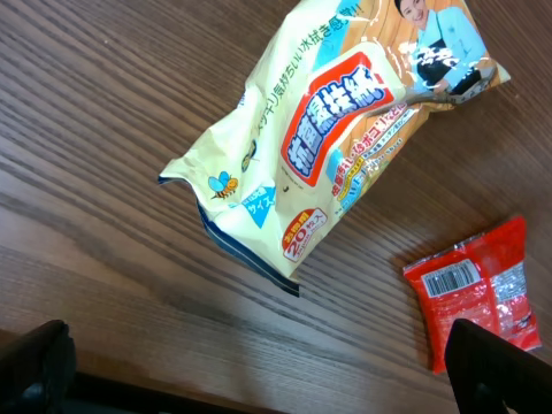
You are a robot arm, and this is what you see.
Operator: Does hugging the right side of the frame give more or less clearance from the yellow snack bag seen at (370, 62) than hugging the left side?
Robot: less
Operator: With the gripper at the image centre, which of its sides is less likely to bump the white barcode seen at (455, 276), left or right?
Robot: left
Operator: To move the yellow snack bag seen at (370, 62) toward the middle of the image, do I slide it right or left?
Robot: left
